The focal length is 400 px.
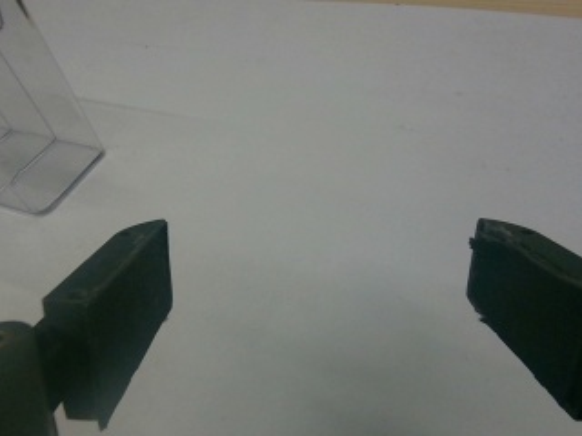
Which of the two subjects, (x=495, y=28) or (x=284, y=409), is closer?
(x=284, y=409)

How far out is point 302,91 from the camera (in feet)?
0.901

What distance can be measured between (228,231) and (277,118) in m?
0.094

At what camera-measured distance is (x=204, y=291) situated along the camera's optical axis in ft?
0.584

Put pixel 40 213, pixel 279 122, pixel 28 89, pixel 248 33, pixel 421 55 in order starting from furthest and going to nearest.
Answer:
pixel 248 33 > pixel 421 55 > pixel 279 122 > pixel 40 213 > pixel 28 89

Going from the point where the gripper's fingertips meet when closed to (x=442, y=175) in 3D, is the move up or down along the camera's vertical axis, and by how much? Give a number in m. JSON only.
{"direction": "up", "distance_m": 0.031}

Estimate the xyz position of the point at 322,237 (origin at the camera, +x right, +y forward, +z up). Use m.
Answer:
(0.015, 0.193, -0.009)

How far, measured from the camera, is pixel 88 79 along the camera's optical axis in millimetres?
311

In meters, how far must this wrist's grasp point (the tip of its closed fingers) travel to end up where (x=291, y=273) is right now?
0.071

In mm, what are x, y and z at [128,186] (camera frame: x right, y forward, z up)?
(-94, 226, 18)

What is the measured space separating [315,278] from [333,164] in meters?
0.076

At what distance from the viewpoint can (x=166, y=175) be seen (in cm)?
23.0

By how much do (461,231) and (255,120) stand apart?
142 mm

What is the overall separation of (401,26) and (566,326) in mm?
312

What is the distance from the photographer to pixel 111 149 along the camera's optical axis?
249mm

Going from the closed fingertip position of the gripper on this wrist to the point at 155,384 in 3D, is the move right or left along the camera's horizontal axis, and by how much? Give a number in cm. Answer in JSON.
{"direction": "left", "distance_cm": 5.9}

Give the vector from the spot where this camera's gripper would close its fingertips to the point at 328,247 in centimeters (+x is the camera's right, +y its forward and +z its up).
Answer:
(1.1, 7.6, -0.6)

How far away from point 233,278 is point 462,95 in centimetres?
19.2

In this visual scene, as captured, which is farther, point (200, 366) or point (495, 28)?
point (495, 28)

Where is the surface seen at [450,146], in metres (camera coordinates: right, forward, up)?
(0.091, 0.229, 0.041)

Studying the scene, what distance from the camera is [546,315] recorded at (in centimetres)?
7.5

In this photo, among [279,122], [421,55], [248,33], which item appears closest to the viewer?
[279,122]

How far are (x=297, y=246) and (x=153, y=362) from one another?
0.081m

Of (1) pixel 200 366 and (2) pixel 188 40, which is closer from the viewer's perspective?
(1) pixel 200 366

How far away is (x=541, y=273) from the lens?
0.246 ft

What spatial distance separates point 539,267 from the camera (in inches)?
2.97

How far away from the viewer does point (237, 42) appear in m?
0.328
